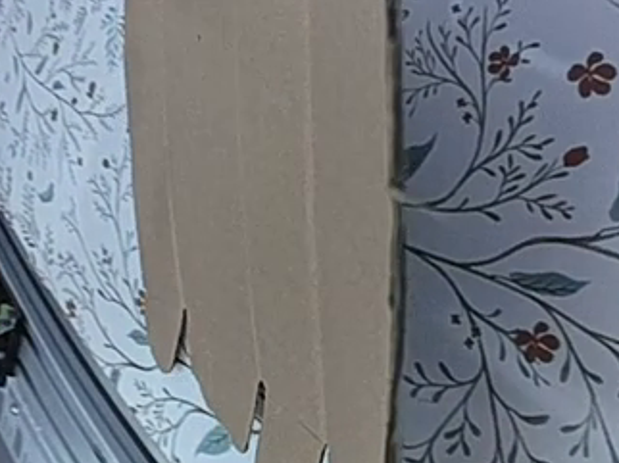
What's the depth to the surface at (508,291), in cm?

Close to 22.7 centimeters.

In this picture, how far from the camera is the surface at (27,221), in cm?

Its depth is about 48.9 centimeters.

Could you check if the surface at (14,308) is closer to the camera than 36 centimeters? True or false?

False.

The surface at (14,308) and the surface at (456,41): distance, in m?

Roughly 0.402 meters.

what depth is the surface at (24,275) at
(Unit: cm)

It's about 49.2 centimeters away.

